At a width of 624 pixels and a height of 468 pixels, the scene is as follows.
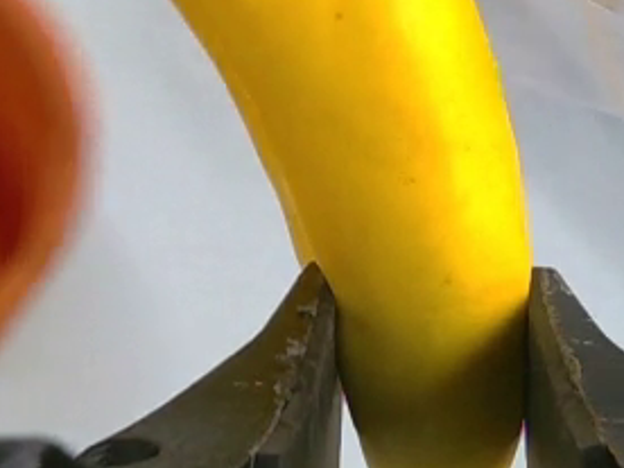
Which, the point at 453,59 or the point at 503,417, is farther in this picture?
the point at 453,59

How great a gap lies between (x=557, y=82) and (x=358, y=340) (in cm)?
46.1

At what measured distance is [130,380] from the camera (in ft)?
1.350

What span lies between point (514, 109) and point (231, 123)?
178mm

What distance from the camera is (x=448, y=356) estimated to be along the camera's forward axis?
0.336 ft

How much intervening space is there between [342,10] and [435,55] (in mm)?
13

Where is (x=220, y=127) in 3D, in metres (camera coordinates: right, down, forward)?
(-0.046, -0.056, 0.466)

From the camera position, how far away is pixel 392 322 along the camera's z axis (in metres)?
0.115

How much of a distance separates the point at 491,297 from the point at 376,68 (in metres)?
0.037

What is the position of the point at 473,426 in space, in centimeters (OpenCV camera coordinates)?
(1.5, 1.8, 8.2)

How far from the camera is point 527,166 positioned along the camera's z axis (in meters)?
0.521

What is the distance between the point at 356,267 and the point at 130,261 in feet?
1.046

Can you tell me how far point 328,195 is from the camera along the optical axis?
12.0 centimetres

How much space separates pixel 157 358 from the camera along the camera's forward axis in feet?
1.373

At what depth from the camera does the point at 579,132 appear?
543mm

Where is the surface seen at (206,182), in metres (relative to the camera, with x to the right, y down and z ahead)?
(-0.051, -0.027, 0.453)

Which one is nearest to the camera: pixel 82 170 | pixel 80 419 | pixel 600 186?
pixel 82 170

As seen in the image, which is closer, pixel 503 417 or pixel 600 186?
pixel 503 417

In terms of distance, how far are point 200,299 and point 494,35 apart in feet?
0.836

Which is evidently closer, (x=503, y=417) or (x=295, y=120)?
(x=503, y=417)

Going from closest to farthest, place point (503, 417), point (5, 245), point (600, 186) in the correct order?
1. point (503, 417)
2. point (5, 245)
3. point (600, 186)

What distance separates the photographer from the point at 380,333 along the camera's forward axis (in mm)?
123

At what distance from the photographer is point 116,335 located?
16.38 inches
